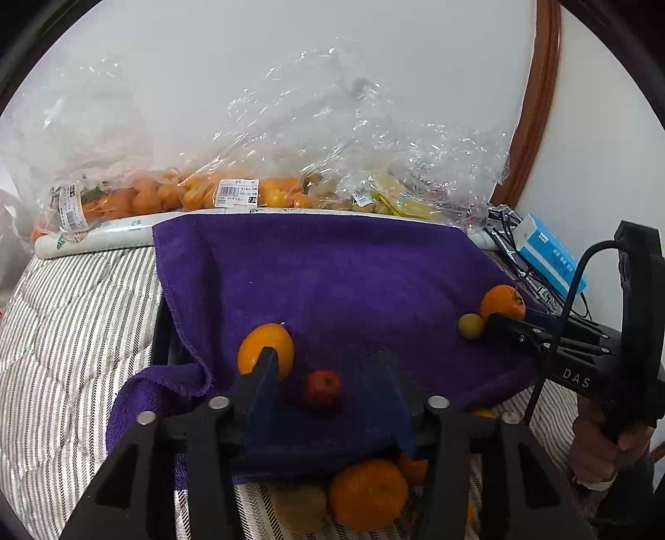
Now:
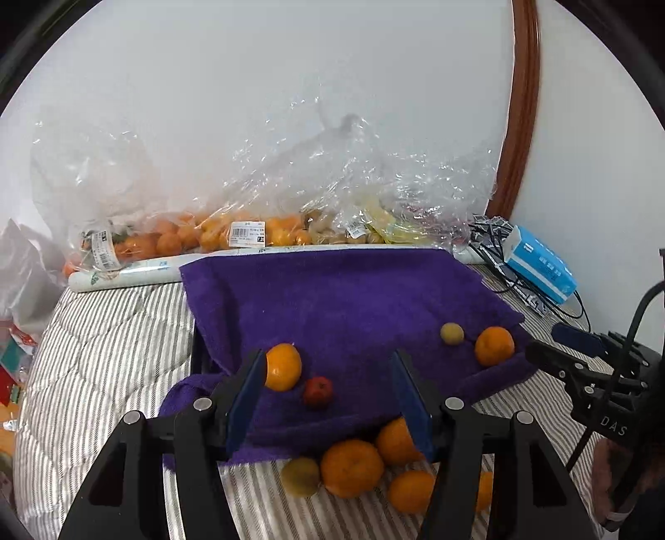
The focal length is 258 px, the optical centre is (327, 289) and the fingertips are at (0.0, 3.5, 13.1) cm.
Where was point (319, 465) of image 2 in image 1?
[327, 493]
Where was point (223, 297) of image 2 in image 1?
[203, 263]
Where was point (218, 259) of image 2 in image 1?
[200, 217]
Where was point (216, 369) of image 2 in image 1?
[186, 359]
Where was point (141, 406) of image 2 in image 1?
[97, 399]
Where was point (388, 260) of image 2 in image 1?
[399, 233]
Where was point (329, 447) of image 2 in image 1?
[342, 469]
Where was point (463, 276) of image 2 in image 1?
[478, 259]
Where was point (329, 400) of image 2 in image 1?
[338, 402]
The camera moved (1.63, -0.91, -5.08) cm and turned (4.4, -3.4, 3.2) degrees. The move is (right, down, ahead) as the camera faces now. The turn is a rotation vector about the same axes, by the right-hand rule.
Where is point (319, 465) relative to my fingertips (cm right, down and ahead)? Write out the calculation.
Match in image 1: (327, 493)
Lens distortion: too large to triangulate
Depth by eye ~ 13.5 cm
Right of the camera ~ -0.5 cm
Down from the camera ~ 11.2 cm
Offset = (right, down, depth) - fingertips = (-0.5, 11.2, 13.5) - (0.0, 3.5, 13.1) = (-0.5, 7.7, 0.4) cm
Would the fingertips close on that exact spot? no
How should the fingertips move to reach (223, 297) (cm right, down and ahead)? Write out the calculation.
Match in image 1: (203, 263)
Lens distortion: small
Corrected for the turn = (203, 263) rotated by (-4.4, 3.4, -3.2) degrees = (221, 290)
Parallax in y = 290 - 297 = -7 px, too small to triangulate
Depth by eye ~ 24.0 cm
Right of the camera ~ -10.3 cm
Down from the camera ~ 0.9 cm
Offset = (right, down, depth) - fingertips = (-10.3, 0.9, 24.0) - (0.0, 3.5, 13.1) = (-10.3, -2.6, 10.9) cm
Would the fingertips close on that exact spot? no
